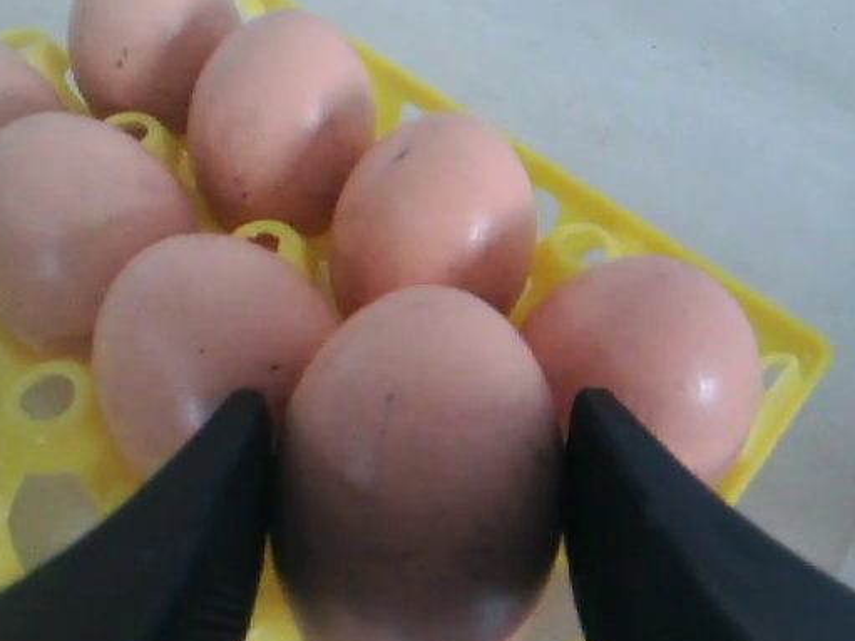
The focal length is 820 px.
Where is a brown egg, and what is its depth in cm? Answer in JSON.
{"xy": [415, 541], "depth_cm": 9.8}
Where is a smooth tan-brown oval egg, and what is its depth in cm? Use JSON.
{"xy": [66, 198], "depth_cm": 15.0}
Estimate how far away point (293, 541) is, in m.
0.105
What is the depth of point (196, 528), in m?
0.083
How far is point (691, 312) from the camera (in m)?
0.140
